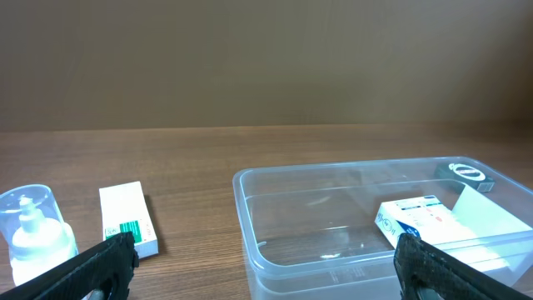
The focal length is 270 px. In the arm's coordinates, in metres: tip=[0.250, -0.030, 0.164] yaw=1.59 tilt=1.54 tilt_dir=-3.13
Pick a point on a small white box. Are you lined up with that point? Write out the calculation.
Small white box: pixel (125, 211)
Where the gripper would land, going straight down: below the picture
Error right in the picture: about -0.158 m
Error up in the picture: about 0.180 m
Picture right, in the arm's axes = (cos(yaw), sin(yaw)) = (cos(1.59), sin(1.59)) = (-0.019, 1.000)
Picture up, in the arm's axes = (-sin(yaw), cos(yaw)) = (-1.000, -0.019)
Move = error right * picture right + error up * picture up = -0.158 * (-0.019, 1.000) + 0.180 * (-1.000, -0.019) = (-0.177, -0.161) m
New position = tip + move = (0.250, -0.030) + (-0.177, -0.161) = (0.073, -0.191) m
Length of the move = sqrt((-0.177)^2 + (-0.161)^2) = 0.239 m
Lined up (within 0.02 m)? 0.239 >= 0.02, so no
